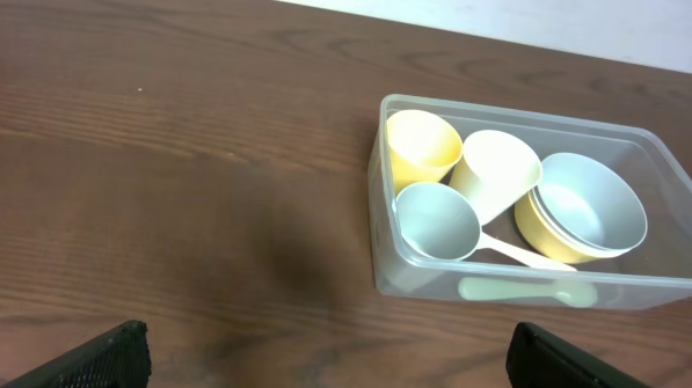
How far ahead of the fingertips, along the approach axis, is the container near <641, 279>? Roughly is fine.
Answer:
17 centimetres
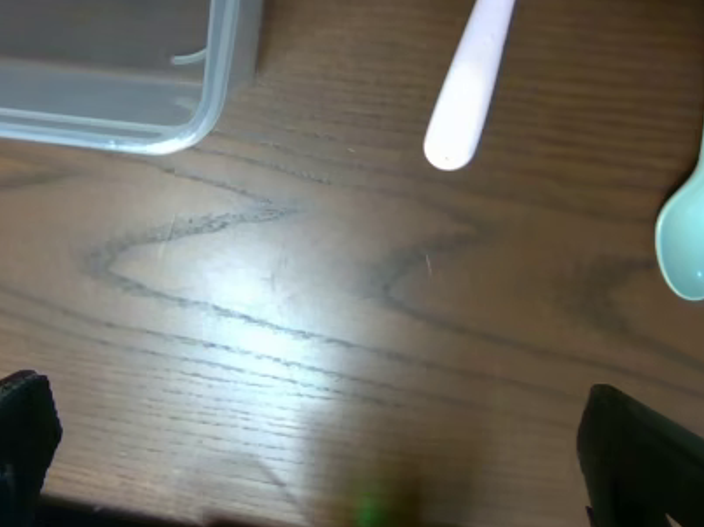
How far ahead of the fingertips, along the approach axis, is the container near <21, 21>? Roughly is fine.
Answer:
19 centimetres
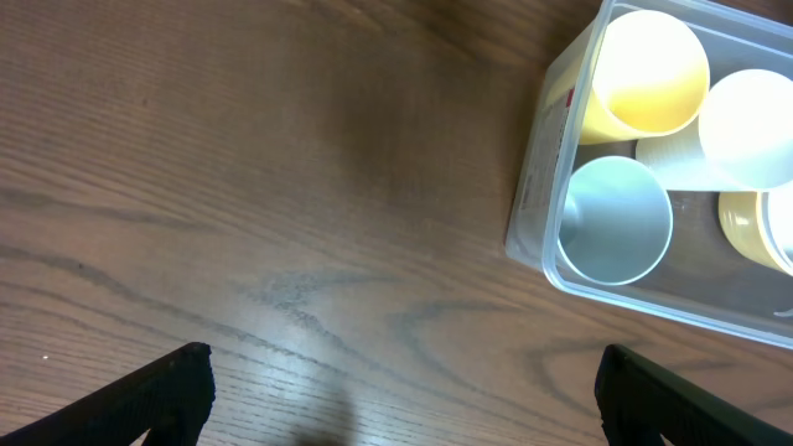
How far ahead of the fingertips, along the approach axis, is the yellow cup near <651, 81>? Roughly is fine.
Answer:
21 centimetres
